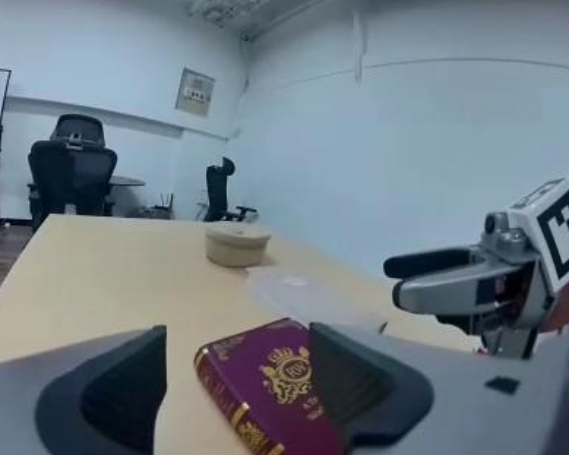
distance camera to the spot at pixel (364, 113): 1.67 m
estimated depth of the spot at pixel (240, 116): 2.79 m
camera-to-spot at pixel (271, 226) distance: 2.38 m
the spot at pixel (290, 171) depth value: 2.20 m
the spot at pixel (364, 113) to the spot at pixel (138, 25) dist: 2.67 m
